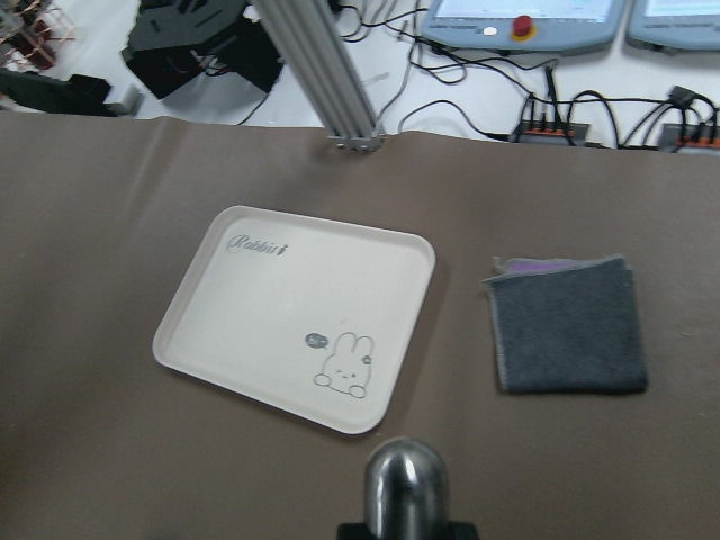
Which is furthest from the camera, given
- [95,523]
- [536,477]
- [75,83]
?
[75,83]

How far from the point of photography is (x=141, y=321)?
661mm

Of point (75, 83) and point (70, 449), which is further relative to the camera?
point (75, 83)

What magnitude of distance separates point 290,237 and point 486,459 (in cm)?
33.6

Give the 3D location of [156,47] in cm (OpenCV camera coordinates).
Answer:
(-35.5, -38.4, 90.3)

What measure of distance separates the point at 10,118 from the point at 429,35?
815mm

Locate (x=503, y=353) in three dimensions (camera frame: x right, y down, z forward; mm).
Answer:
(131, 79, 478)

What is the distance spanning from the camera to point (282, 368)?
0.56 meters

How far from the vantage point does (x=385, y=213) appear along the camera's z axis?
607 millimetres

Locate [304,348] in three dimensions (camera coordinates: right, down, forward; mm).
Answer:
(-62, 86, 562)

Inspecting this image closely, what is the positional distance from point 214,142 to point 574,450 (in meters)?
0.62

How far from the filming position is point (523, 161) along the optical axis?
1.887 feet

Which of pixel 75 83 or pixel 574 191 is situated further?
pixel 75 83

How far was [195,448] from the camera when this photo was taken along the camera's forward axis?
55.4 centimetres

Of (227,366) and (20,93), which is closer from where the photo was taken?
(227,366)

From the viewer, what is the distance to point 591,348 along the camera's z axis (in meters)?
0.46

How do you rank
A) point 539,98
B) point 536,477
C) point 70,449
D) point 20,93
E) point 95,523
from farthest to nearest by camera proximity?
point 20,93
point 539,98
point 70,449
point 95,523
point 536,477

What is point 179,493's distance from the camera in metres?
0.54

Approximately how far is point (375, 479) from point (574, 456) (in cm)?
34.6

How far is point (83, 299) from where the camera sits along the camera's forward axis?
713 mm

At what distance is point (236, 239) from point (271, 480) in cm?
29.9

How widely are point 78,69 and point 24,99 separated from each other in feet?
0.62

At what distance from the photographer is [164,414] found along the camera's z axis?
0.59m
